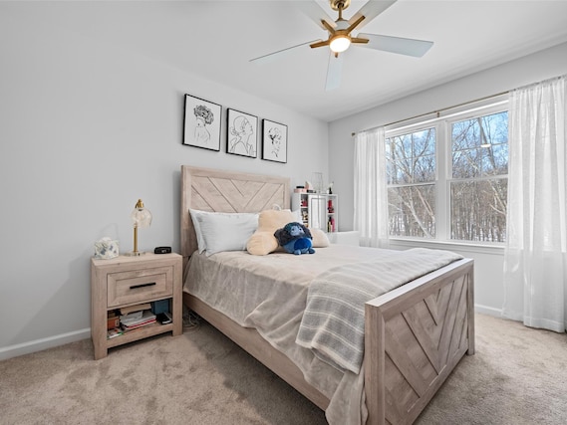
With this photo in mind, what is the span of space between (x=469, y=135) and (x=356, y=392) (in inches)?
127

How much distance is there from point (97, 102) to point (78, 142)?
41 centimetres

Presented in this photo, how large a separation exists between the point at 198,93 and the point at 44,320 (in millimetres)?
2556

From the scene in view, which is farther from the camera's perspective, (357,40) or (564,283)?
(564,283)

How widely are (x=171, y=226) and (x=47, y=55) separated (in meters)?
1.72

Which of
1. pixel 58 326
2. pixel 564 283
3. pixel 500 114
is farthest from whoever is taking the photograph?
pixel 500 114

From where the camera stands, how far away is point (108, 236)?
228 cm

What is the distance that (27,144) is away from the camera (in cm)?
193

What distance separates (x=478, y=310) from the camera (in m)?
2.95

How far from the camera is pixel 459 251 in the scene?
122 inches

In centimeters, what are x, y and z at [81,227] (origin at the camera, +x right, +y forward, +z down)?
(-172, 215, 13)

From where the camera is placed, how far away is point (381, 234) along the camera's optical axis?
3.68 m

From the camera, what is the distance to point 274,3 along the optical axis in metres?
1.91

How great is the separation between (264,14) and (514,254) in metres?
3.15

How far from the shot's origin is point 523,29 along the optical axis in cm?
231

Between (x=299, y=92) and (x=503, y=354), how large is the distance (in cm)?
325

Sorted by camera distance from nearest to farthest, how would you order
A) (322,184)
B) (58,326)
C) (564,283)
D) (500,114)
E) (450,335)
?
(450,335) → (58,326) → (564,283) → (500,114) → (322,184)

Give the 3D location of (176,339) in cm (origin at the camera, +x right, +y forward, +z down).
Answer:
(-90, 216, 107)

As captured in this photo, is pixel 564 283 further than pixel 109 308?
Yes

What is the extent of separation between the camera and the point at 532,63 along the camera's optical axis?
8.68 feet

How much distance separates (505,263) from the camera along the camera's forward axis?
8.94 ft

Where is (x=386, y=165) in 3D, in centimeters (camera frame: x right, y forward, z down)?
(142, 374, -65)

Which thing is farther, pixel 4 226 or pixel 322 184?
pixel 322 184
